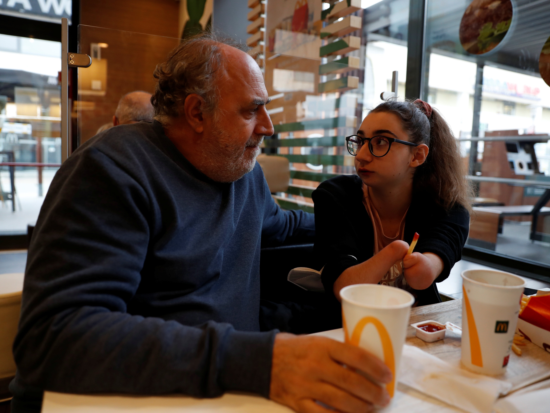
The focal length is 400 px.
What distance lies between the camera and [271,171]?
8.11 feet

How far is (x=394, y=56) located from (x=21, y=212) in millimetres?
4589

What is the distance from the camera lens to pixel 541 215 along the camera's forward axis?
241 centimetres

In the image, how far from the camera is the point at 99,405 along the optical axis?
1.81ft

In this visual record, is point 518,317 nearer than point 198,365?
No

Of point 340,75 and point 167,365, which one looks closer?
point 167,365

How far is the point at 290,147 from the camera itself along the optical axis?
2.91 m

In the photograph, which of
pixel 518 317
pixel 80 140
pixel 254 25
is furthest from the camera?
pixel 254 25

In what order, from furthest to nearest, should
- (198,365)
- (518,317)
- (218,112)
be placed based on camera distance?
(218,112) → (518,317) → (198,365)

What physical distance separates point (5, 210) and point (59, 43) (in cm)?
213

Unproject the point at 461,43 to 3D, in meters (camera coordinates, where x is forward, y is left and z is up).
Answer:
(2.60, -1.22, 1.07)

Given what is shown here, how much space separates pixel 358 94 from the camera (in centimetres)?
267

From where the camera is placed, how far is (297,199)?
274cm

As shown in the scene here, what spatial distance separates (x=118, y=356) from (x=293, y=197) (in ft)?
7.30

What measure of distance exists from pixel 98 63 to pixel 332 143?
1.47 m

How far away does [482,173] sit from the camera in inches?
113

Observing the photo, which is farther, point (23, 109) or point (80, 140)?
point (23, 109)

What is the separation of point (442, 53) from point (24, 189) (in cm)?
483

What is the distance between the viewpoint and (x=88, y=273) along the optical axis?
26.0 inches

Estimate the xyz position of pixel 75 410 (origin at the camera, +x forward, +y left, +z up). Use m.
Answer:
(0.54, 0.27, -0.27)

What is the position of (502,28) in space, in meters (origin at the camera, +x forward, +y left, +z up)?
(2.29, -1.31, 1.03)

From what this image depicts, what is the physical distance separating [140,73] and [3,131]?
10.8ft

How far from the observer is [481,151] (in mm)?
2838
